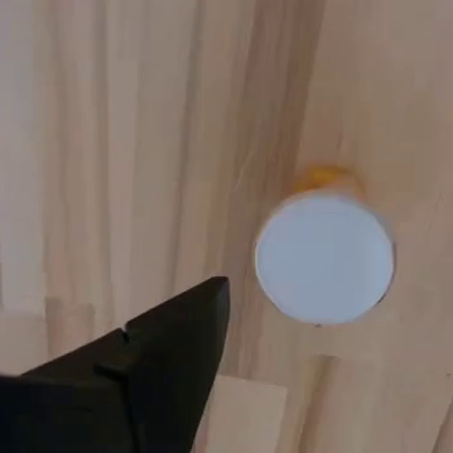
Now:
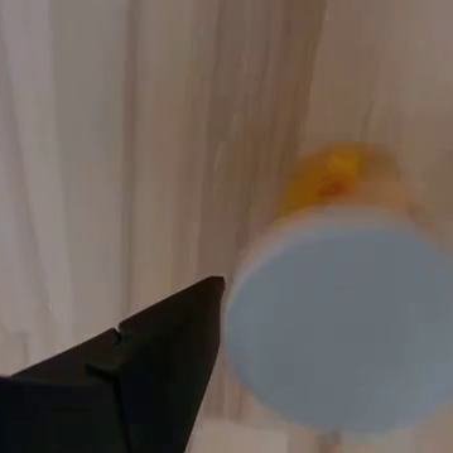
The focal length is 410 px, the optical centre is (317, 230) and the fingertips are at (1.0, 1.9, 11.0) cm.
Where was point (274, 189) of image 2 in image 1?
[278, 196]
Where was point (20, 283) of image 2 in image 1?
[94, 267]
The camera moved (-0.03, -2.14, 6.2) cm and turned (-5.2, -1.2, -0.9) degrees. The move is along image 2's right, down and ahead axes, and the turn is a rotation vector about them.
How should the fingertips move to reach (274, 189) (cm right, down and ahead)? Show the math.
Same point in image 1: (278, 196)
Lens distortion: small
With the camera's turn undone = (278, 196) rotated by (5.2, 1.2, 0.9) degrees = (287, 158)
Disparity in y = 158 - 189 = -31 px
Pixels from centre = 158 - 230 = -72 px
Depth = (focal length * move down - pixels from centre * move ahead) / disparity = (410 * (-2.14) - (-72) * 6.2) / (-31) = (-877.4 - (-446.4)) / (-31) = -431 / (-31) = 13.9 cm
Right of the camera = (x - centre x) * depth / focal length = (274 - 317) * 13.9 / 410 = -1.5 cm
Down from the camera = (y - centre y) * depth / focal length = (189 - 230) * 13.9 / 410 = -1.4 cm
From the fingertips = (right, down, depth) - fingertips = (-1.5, -1.4, 13.9) - (1.0, 1.9, 11.0) = (-2.5, -3.3, 2.9) cm
If I closed now, would that point be between the fingertips? no
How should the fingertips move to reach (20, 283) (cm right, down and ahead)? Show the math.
Same point in image 1: (94, 267)
Lens distortion: small
With the camera's turn undone = (94, 267) rotated by (5.2, 1.2, 0.9) degrees = (106, 226)
Disparity in x = 106 - 20 = 86 px
Pixels from centre = 106 - 317 = -211 px
Depth = (focal length * move right - pixels from centre * move ahead) / disparity = (410 * (-0.03) - (-211) * 6.2) / 86 = (-12.3 - (-1308.2)) / 86 = 1295.9 / 86 = 15.1 cm
Right of the camera ~ -11.1 cm
Down from the camera ~ 2.0 cm
From the fingertips = (right, down, depth) - fingertips = (-11.1, 2.0, 15.1) - (1.0, 1.9, 11.0) = (-12.1, 0.1, 4.1) cm
If I closed now, would that point be between the fingertips? no
